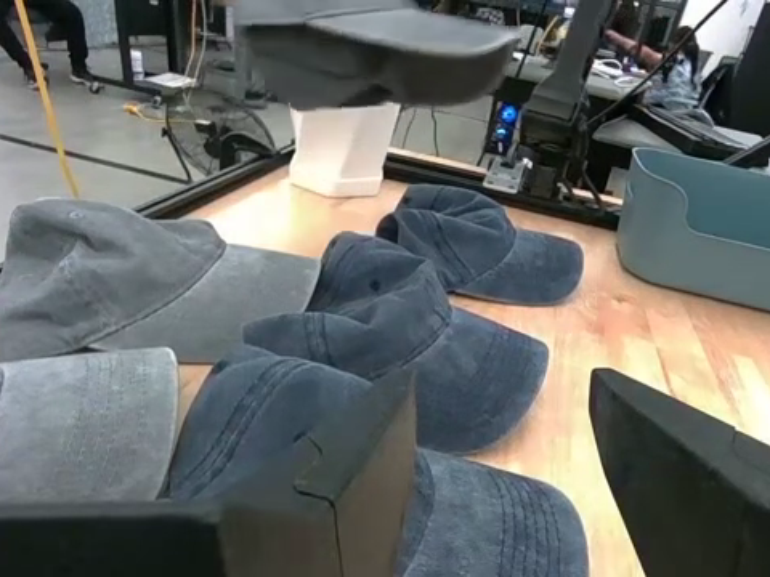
Prompt: left or right for the grey hat at (121, 281)
Tell me briefly.
Response: Left, judging by the image.

Prompt: How far should the fingers shift up or down, in the wrist frame, to be in line with the stitched brim at (493, 521)? Tell me briefly.
Response: A correction of 11.5 centimeters down.

Prompt: The grey hat at (121, 281) — how far ahead of the fingertips along the approach axis? Tell me briefly.
Response: 22.1 centimeters in the pointing direction.

